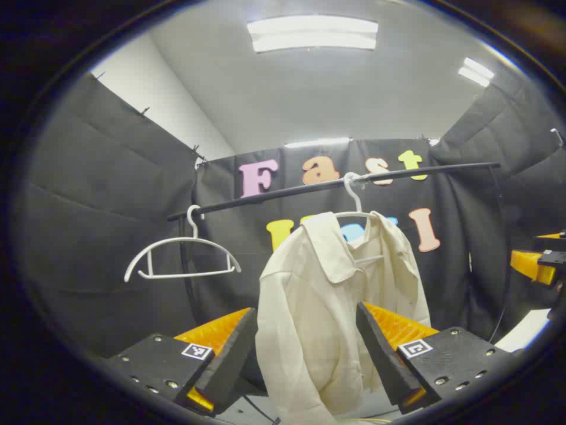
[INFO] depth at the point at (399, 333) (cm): 7.6
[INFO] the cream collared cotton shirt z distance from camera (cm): 22.8
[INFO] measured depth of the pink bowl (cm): no pink bowl in view
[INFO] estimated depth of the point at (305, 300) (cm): 24.8
